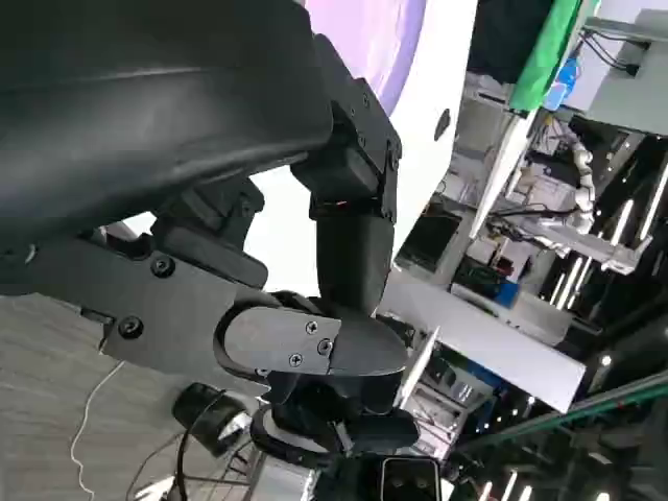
The depth of the point at [497, 188] is 1.44 metres.
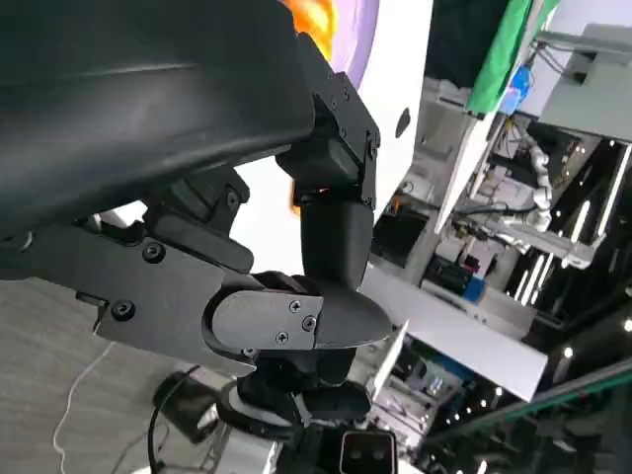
The depth of the point at [28, 395] is 1.13 metres.
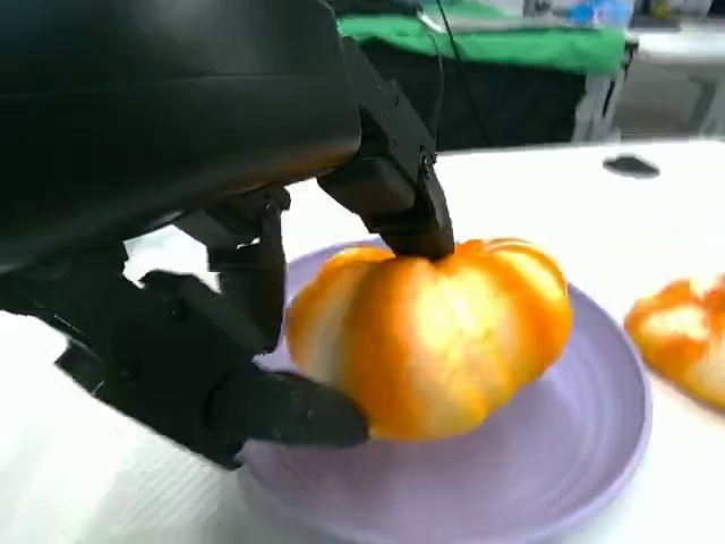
The depth of the point at [399, 486] is 0.18 metres.
